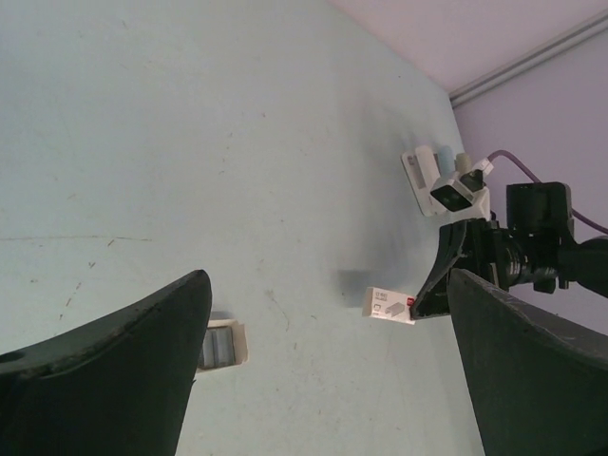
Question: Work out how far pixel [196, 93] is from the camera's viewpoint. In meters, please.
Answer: Depth: 0.372 m.

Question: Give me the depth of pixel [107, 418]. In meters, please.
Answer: Approximately 0.084 m.

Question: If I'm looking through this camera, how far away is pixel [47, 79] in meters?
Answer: Approximately 0.284 m.

